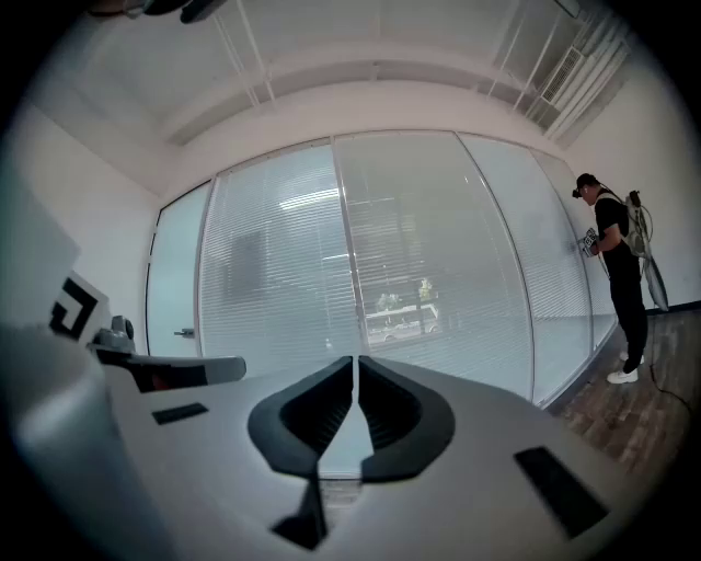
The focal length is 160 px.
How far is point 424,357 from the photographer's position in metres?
0.829

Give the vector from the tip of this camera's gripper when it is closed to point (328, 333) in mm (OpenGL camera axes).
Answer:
(-127, -258, -788)

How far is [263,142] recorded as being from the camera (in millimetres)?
1097

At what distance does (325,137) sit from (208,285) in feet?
4.957

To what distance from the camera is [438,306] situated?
0.867 metres

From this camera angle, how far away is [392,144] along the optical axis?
107.2 cm

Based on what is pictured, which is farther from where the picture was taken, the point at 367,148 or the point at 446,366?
the point at 367,148

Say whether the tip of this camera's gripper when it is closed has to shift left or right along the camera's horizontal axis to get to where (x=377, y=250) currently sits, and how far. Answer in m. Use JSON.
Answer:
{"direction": "right", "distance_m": 0.154}

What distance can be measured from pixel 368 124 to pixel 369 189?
2.272 feet

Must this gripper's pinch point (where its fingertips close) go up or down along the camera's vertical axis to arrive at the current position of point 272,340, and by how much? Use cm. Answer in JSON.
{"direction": "down", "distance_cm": 32.2}

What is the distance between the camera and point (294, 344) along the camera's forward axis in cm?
89.6

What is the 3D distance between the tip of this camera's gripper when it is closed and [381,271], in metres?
0.845

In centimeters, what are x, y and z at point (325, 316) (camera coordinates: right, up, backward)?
(-14.7, -21.4, -91.0)

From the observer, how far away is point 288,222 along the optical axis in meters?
1.023

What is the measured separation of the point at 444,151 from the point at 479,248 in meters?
0.835

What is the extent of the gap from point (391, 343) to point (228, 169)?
6.595ft

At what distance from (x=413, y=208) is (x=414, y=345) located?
826 millimetres

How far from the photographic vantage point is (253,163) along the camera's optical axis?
1.165m

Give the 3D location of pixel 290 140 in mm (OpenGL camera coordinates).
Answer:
(-524, 1176, -1129)

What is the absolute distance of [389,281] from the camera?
91.5 centimetres

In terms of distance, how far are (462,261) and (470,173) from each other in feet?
2.449

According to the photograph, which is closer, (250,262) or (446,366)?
(446,366)

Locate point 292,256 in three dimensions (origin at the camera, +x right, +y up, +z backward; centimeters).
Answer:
(-36.3, 13.1, -98.2)

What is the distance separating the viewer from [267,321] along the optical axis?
3.050 feet
